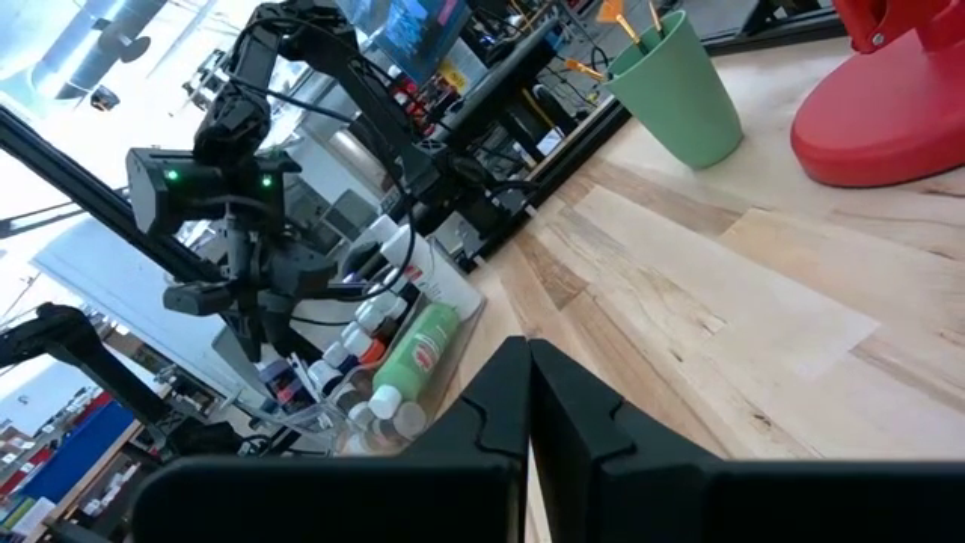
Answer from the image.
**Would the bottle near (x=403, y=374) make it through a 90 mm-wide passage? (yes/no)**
yes

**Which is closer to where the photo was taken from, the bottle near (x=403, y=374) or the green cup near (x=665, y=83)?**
I'd say the green cup.

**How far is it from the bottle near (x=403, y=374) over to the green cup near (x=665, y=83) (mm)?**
My estimate is 381 mm.

